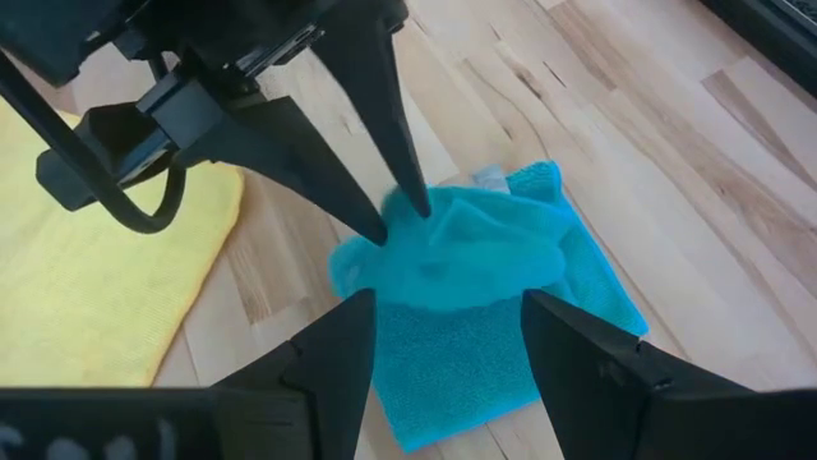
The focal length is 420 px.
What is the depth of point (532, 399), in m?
0.23
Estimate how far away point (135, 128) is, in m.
0.15
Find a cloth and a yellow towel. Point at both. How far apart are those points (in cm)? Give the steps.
Cloth: at (501, 243), depth ≈ 22.7 cm
Yellow towel: at (100, 281), depth ≈ 30.1 cm
Gap in the image plane ≈ 27.9 cm
Depth gap = 30.1 - 22.7 = 7.4 cm
Distance = √(gap in the image plane² + depth gap²) = √(27.9² + 7.4²) = 28.9 cm
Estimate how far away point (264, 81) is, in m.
0.35
